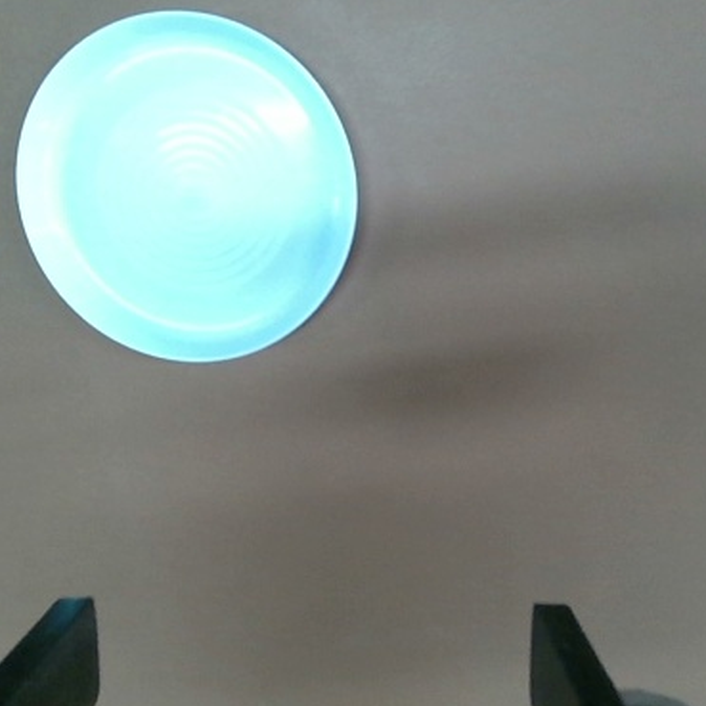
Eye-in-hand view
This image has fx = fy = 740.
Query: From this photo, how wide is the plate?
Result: 19 centimeters
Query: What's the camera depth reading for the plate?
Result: 41 centimeters
